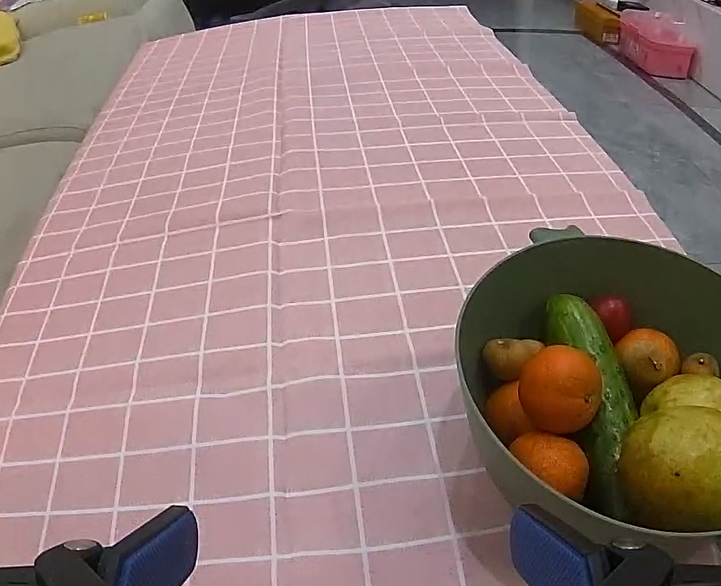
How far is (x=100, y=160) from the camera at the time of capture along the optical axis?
659 mm

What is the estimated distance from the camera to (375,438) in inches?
13.36

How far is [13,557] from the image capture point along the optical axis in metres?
0.285

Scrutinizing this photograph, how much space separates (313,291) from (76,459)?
20.6cm

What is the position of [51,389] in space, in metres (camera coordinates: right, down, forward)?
(-0.221, 0.064, 0.385)

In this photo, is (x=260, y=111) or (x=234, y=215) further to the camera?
(x=260, y=111)

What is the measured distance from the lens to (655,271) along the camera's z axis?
339mm

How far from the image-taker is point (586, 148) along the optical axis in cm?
60.0

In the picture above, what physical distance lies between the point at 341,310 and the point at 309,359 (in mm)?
51

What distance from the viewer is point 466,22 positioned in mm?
973

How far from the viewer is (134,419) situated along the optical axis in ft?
1.181

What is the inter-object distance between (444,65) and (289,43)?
0.278 meters

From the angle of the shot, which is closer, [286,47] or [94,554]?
[94,554]

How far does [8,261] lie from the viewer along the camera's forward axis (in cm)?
53.3

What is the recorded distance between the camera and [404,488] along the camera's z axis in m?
0.313

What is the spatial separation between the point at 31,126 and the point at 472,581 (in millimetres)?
874

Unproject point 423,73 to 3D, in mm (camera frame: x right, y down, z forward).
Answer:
(85, -299, 775)

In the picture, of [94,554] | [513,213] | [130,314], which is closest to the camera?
[94,554]

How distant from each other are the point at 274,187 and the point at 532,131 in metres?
0.288

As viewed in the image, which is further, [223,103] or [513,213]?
[223,103]

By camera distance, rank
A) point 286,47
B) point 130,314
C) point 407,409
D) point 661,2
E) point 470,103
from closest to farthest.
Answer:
point 407,409 < point 130,314 < point 470,103 < point 286,47 < point 661,2

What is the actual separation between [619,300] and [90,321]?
0.382 meters

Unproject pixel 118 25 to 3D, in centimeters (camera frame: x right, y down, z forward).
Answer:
(-54.8, -63.4, 121.4)
